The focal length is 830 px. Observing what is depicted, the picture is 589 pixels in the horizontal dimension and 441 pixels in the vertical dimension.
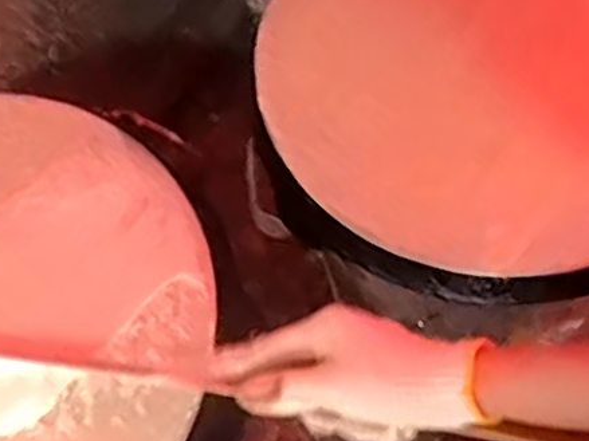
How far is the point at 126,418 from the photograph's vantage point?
1.821ft

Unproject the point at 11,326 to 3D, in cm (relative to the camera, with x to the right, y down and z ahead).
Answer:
(-18.3, 7.1, 58.6)

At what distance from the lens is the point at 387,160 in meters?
0.612

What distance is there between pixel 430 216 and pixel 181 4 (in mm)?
1183

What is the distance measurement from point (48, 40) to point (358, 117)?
875mm

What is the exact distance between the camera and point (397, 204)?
0.594 metres

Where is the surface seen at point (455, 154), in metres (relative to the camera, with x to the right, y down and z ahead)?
(0.122, -0.049, 0.611)

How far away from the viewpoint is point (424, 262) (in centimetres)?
57.4

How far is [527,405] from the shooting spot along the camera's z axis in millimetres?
437

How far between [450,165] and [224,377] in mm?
229

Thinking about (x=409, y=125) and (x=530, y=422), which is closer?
(x=530, y=422)

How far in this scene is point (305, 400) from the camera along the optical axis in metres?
0.471

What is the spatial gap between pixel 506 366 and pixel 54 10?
3.602 ft

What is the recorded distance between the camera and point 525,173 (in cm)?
59.2

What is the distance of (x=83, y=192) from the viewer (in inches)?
24.66

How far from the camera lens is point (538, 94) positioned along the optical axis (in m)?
0.634

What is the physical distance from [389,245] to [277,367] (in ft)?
0.454

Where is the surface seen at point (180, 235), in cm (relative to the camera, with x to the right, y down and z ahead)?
(-7.7, 1.1, 60.3)

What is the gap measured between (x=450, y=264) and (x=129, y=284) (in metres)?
0.221
